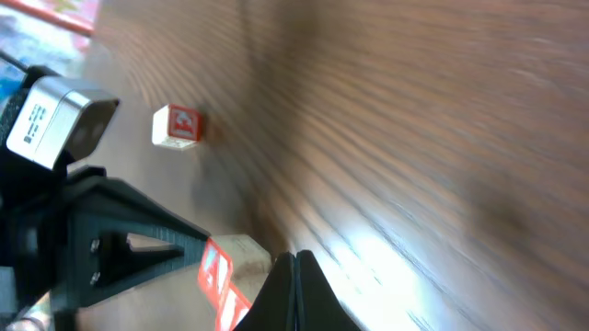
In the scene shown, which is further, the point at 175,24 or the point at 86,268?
the point at 175,24

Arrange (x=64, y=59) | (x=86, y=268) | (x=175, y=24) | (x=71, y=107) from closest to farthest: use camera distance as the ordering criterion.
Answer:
(x=71, y=107)
(x=86, y=268)
(x=175, y=24)
(x=64, y=59)

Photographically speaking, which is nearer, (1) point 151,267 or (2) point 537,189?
(2) point 537,189

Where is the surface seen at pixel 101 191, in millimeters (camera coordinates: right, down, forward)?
(-118, 17, 185)

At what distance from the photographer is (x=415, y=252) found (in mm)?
129

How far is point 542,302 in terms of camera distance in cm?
9.9

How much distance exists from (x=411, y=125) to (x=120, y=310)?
395 millimetres

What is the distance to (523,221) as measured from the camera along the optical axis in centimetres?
10.5

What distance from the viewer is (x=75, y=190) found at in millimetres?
175

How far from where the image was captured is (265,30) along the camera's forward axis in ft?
0.738

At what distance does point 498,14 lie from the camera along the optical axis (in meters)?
0.118

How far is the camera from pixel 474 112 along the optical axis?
0.120 metres

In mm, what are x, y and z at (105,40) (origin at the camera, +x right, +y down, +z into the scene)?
(-378, -250, 600)

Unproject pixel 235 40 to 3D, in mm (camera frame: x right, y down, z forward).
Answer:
(-48, -105, 253)

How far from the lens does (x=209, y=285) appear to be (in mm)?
181

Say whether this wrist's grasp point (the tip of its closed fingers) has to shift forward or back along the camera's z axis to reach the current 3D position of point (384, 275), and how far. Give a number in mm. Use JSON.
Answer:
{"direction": "forward", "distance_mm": 42}

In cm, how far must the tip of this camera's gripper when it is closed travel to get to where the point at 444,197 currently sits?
7.3

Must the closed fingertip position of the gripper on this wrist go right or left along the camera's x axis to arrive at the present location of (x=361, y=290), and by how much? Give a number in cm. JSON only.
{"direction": "right", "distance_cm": 3.4}

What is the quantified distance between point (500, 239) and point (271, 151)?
0.135 metres

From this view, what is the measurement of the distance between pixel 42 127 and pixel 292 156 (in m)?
0.132

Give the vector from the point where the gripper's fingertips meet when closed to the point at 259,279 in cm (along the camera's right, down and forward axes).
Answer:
(-1.9, 3.2, 8.0)

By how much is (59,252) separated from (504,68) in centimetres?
23.4

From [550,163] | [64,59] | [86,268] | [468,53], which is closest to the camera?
[550,163]

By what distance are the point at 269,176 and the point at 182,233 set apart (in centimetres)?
6.5

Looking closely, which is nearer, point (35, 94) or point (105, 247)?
point (35, 94)

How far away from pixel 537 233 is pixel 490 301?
30 mm

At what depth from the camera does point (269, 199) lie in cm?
19.8
